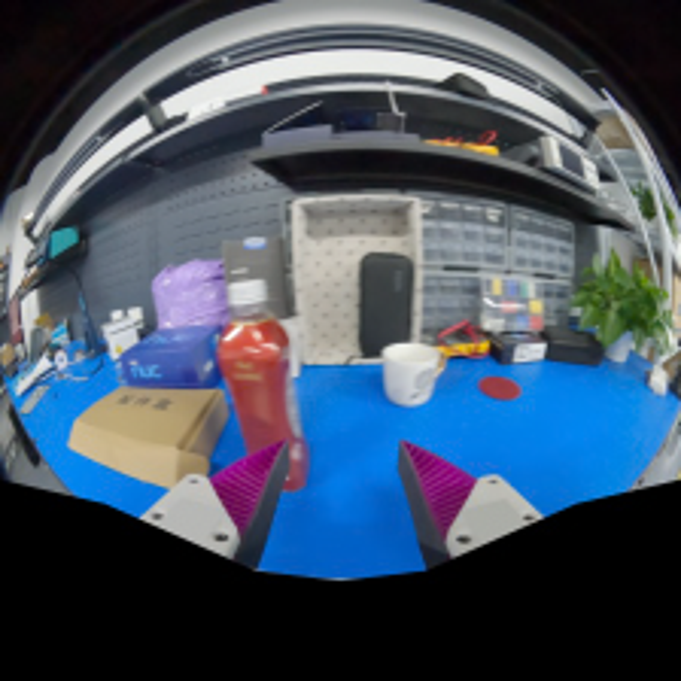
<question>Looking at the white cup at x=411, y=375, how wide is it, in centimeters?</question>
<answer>roughly 8.1 centimeters</answer>
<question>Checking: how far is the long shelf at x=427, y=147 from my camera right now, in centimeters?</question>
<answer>roughly 40.9 centimeters</answer>
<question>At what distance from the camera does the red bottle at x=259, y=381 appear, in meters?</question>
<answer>roughly 0.217 meters</answer>
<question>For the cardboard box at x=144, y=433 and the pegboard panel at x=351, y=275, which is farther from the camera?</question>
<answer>the pegboard panel</answer>
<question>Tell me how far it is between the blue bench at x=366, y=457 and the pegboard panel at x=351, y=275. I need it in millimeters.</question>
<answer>roughly 398 millimeters</answer>
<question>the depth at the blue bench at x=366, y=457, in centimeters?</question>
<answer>roughly 31.8 centimeters</answer>
